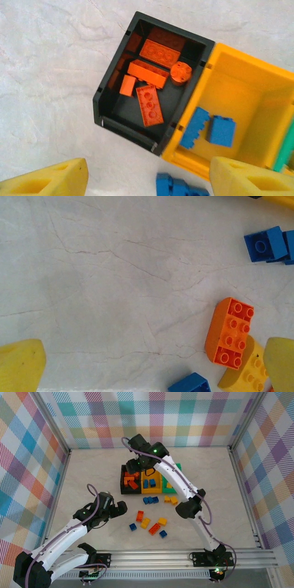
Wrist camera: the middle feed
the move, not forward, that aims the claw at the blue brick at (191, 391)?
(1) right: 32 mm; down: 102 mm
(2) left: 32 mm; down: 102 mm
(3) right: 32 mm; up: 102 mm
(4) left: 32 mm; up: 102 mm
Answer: (1)
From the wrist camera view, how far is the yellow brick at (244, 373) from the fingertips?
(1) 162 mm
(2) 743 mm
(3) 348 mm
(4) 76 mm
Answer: (1)
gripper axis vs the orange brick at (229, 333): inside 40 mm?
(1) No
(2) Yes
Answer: (1)
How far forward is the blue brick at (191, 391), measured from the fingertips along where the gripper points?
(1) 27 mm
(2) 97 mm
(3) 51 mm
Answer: (3)
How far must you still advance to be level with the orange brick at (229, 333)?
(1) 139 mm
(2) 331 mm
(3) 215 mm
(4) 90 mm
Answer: (4)
